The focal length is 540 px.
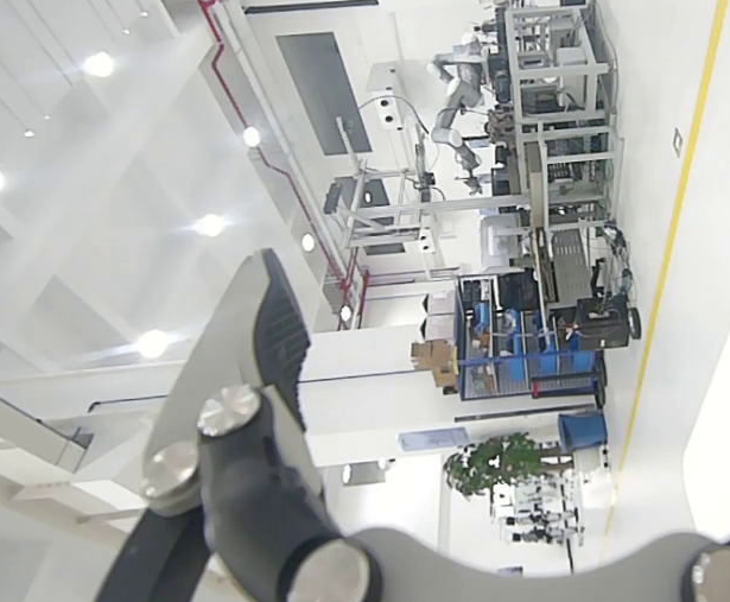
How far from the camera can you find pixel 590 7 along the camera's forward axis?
3.766 metres

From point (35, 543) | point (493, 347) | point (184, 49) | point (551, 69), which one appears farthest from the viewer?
point (35, 543)

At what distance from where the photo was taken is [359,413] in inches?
259.89

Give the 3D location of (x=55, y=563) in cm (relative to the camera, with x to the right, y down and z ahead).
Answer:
(-258.6, 228.3, 646.0)

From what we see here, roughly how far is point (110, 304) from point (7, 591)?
8.267 ft

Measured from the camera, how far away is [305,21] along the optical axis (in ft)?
19.979

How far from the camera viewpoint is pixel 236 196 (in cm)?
637.5

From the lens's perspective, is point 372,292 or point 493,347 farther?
point 372,292

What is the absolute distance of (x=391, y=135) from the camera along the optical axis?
6.518 m

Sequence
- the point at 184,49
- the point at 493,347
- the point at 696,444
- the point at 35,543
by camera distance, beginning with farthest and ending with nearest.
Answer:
the point at 35,543 → the point at 493,347 → the point at 184,49 → the point at 696,444

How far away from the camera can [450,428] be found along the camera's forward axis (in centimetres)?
633.0

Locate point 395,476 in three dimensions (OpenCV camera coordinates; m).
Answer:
(0.517, 2.250, 7.580)

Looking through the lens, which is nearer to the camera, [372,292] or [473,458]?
[473,458]

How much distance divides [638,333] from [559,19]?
8.716ft

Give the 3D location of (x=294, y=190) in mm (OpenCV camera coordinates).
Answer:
(-796, -1421, 7074)

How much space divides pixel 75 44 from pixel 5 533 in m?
4.408

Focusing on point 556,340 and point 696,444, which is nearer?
point 696,444

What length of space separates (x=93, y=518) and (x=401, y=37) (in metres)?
6.050

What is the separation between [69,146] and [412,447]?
4415mm

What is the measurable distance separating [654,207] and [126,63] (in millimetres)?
4554

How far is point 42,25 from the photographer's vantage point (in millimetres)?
3690

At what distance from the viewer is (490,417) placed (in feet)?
20.056

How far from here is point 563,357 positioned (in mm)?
5463
